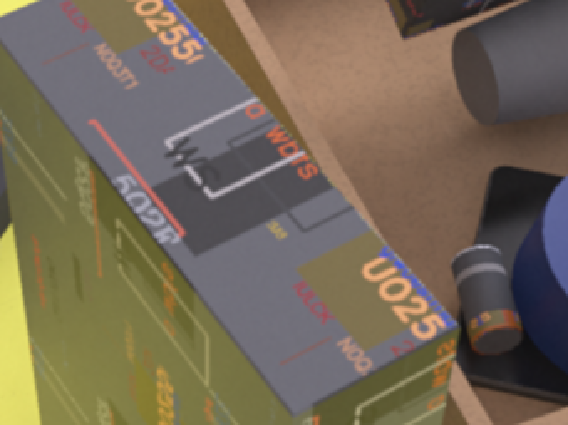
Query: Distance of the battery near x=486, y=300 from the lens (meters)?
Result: 0.888
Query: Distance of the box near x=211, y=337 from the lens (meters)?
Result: 0.542
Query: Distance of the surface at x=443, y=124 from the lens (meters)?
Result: 1.008
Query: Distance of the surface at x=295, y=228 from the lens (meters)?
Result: 0.554
